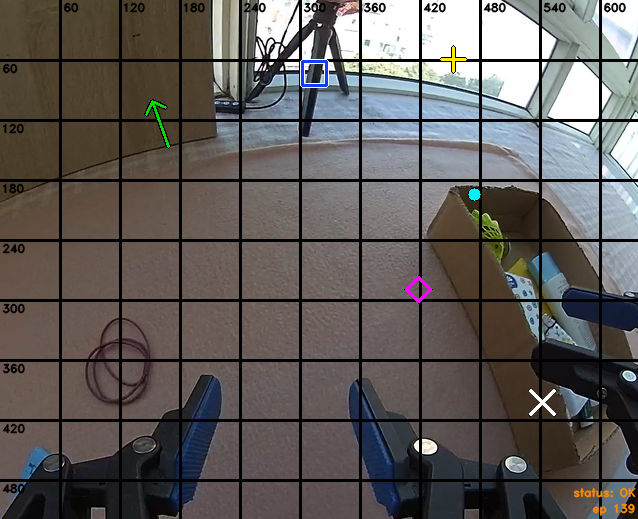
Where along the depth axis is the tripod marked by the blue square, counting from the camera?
37.4 cm
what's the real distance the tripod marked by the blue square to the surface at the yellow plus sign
45.5 cm
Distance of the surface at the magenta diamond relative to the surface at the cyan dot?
11.5 cm
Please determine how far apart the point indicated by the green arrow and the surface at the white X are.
47.6 cm
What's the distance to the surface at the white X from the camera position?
17.4 cm
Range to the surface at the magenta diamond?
27.4 cm
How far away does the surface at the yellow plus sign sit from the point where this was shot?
59.8 cm
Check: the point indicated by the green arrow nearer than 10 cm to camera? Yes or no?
No
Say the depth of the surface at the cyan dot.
28.8 cm
